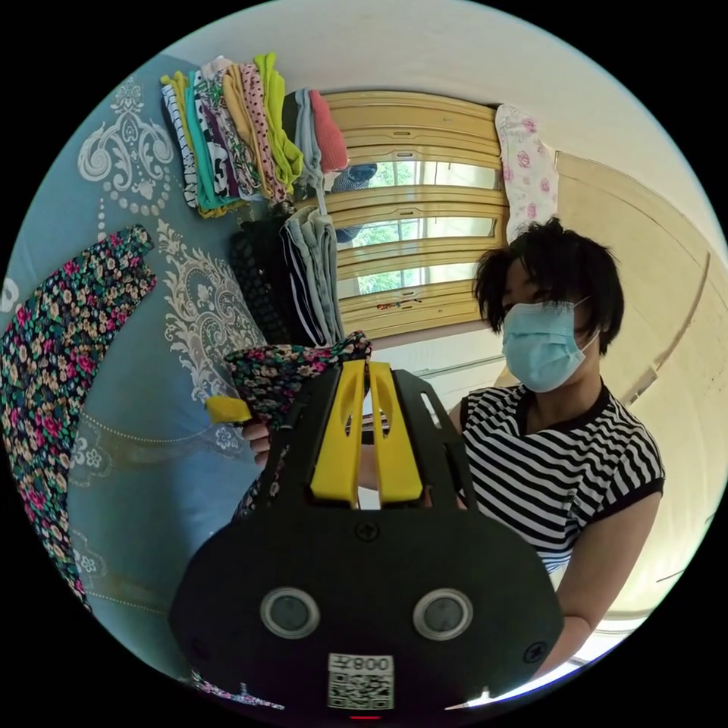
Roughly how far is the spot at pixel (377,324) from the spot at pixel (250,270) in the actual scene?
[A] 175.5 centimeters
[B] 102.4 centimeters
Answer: A
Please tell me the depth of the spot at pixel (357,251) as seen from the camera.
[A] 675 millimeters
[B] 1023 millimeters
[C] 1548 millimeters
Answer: C
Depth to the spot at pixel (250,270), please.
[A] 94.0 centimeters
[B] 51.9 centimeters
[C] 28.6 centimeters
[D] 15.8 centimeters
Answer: B
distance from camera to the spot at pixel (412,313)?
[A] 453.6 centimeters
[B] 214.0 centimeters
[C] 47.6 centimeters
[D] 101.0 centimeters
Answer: B
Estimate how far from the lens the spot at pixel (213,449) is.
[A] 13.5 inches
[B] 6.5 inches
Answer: A
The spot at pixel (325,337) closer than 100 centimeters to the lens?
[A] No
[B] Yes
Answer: B
